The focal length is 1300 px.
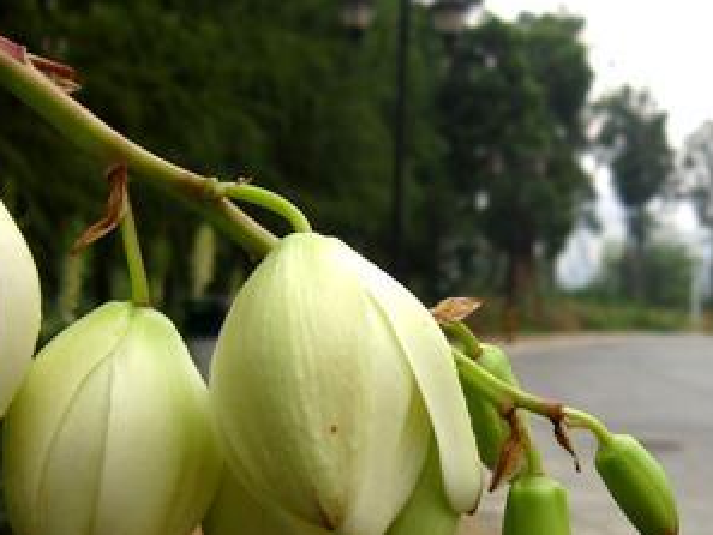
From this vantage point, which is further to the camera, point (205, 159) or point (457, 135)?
point (457, 135)

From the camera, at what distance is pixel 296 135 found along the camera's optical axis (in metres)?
16.4

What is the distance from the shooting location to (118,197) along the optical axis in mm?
474

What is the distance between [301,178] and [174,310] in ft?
27.5

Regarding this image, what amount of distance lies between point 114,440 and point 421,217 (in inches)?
1111

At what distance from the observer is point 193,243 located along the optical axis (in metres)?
7.82

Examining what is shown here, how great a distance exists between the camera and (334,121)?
58.0 feet

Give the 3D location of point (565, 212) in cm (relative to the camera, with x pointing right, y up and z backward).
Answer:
(518, 137, -3211)

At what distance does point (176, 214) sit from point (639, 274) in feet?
164

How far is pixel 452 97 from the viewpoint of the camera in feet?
98.3

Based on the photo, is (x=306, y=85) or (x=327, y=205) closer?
(x=306, y=85)

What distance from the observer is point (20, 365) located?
472 millimetres

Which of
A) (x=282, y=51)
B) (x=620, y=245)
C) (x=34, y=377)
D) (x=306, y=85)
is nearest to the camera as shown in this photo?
(x=34, y=377)

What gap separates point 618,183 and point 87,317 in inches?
1945

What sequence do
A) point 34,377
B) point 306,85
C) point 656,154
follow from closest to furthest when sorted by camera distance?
point 34,377
point 306,85
point 656,154

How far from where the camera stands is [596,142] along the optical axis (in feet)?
148

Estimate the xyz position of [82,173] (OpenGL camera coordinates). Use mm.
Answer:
(-721, 247, -3452)

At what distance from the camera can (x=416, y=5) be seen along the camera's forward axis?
26.4 m

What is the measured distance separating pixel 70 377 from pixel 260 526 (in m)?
0.11

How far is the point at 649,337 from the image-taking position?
36843mm

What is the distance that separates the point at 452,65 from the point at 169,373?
2987 cm

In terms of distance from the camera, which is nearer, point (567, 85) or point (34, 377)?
point (34, 377)

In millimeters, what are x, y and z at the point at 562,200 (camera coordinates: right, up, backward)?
(5164, 1681, -32392)
